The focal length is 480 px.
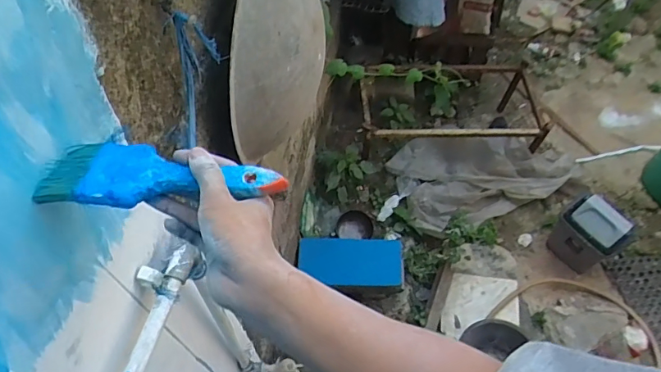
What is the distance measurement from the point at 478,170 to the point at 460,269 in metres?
0.56

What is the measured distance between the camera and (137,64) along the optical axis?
57.1 cm

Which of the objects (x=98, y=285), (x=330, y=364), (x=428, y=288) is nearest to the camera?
(x=330, y=364)

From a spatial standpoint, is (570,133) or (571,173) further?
(570,133)

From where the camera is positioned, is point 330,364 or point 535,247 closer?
point 330,364

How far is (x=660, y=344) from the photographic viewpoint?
1.79 metres

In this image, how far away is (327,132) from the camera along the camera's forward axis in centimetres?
231.1

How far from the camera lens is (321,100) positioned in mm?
2101

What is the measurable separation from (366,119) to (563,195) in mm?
978

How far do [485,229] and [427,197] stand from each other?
288mm

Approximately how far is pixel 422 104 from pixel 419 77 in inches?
46.68

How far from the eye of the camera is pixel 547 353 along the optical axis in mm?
337

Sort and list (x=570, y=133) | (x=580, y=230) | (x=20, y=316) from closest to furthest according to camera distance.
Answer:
(x=20, y=316) < (x=580, y=230) < (x=570, y=133)

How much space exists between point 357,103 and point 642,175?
4.307 ft

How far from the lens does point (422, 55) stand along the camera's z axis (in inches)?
95.33

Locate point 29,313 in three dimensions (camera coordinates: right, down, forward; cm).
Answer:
(-26.4, 11.2, 42.1)

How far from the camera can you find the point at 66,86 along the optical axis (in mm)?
425

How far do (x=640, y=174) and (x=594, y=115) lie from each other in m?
0.55

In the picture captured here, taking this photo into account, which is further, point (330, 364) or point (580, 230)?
point (580, 230)

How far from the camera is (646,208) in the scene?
217.7 centimetres

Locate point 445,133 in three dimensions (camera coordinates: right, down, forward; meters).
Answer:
(0.494, -0.227, 2.058)

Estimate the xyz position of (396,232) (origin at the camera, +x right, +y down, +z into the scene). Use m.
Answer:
(0.288, 0.202, 2.097)

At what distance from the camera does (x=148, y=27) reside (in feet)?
1.93
